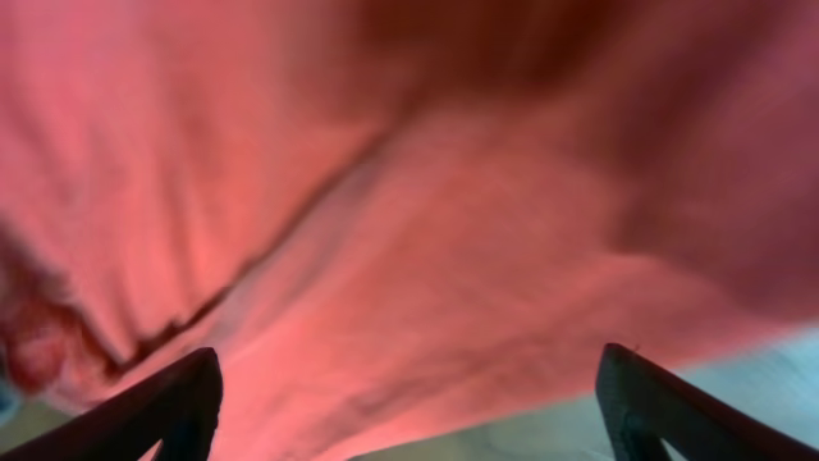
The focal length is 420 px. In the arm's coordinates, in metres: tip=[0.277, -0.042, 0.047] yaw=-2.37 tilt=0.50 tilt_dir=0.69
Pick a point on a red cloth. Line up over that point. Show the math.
Red cloth: pixel (490, 185)
Spot straight below the gripper: (487, 274)
Error right in the picture ≈ -0.001 m
Error up in the picture ≈ 0.032 m
Picture right, in the arm's axes = (cos(yaw), sin(yaw)) = (cos(-2.37), sin(-2.37)) = (-0.717, -0.697)
Picture up, in the arm's axes = (-sin(yaw), cos(yaw)) = (0.697, -0.717)
Move = error right × picture right + error up × picture up = -0.001 × (-0.717, -0.697) + 0.032 × (0.697, -0.717) = (0.023, -0.022) m
New position = tip + move = (0.277, -0.042) + (0.023, -0.022) = (0.300, -0.064) m
Length of the move = √(0.023² + (-0.022)²) = 0.032 m
Lined up before moving (within 0.02 m)? 0.032 ≥ 0.02, so no
